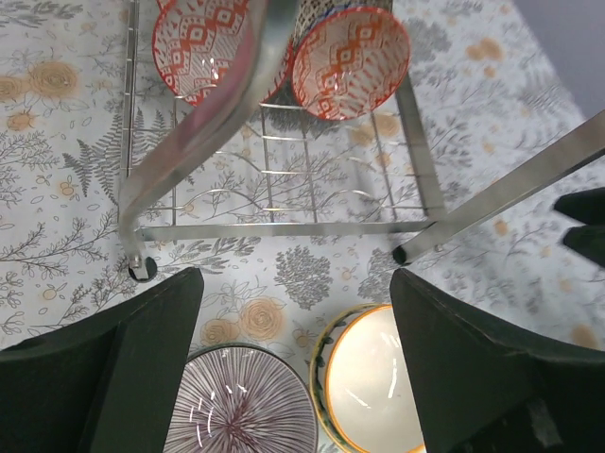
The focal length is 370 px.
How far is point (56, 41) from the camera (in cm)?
37.6
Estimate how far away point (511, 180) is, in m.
0.25
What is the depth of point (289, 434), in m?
0.27
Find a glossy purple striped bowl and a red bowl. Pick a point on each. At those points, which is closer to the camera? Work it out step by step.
Glossy purple striped bowl: at (242, 401), depth ≈ 28.4 cm
Red bowl: at (352, 60), depth ≈ 39.3 cm
Depths: 28.4 < 39.3
Answer: glossy purple striped bowl
